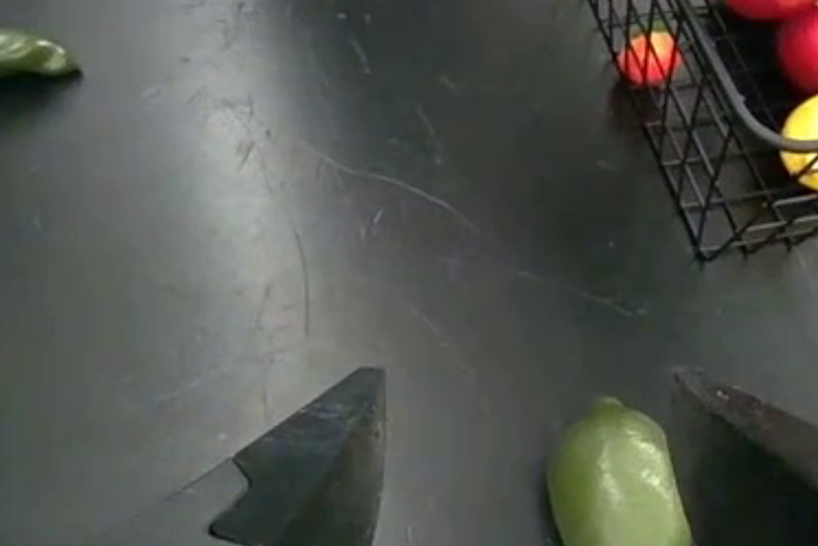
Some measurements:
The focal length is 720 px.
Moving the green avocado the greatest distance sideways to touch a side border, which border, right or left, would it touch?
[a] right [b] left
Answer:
b
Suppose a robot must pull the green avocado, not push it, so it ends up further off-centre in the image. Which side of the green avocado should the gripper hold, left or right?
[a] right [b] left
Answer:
a
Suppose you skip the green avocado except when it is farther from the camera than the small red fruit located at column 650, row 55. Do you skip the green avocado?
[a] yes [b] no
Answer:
a
